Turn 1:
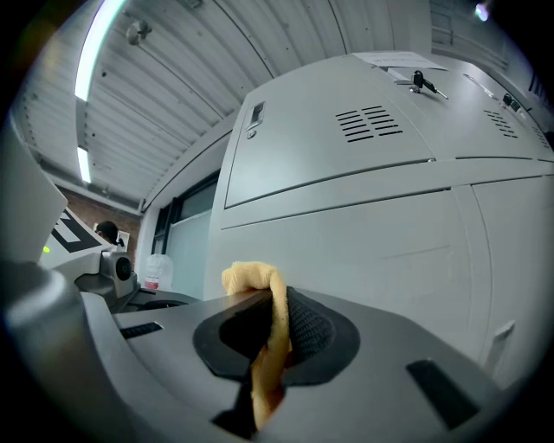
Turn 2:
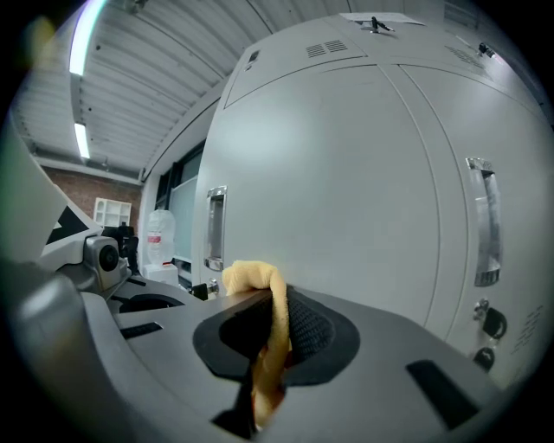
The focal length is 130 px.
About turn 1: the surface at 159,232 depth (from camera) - 7.9 feet
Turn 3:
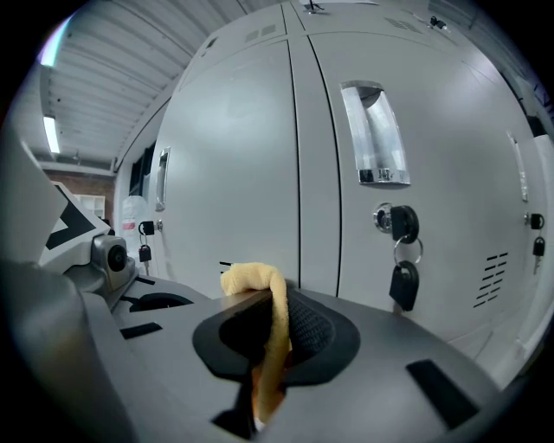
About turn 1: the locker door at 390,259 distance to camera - 0.3 feet
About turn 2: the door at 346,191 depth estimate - 0.3 feet
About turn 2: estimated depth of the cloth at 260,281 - 0.3 feet
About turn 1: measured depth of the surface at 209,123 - 4.3 feet
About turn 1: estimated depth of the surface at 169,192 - 7.4 feet
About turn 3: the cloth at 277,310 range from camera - 0.3 feet
